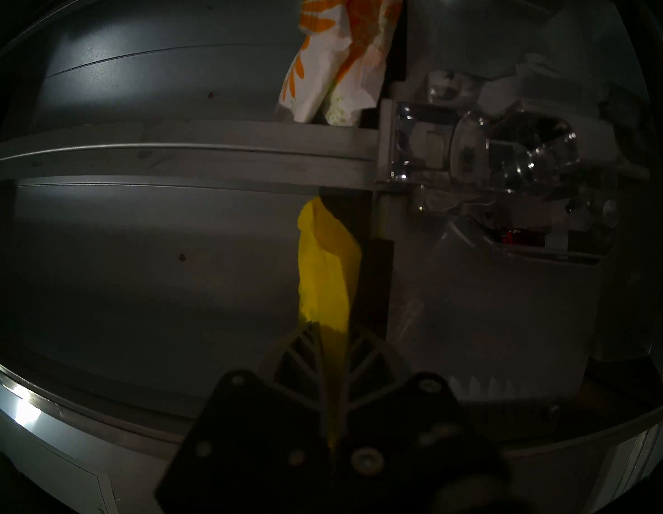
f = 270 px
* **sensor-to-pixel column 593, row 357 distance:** 0.100m
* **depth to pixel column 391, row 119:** 0.089m
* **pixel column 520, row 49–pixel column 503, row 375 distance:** 0.138m
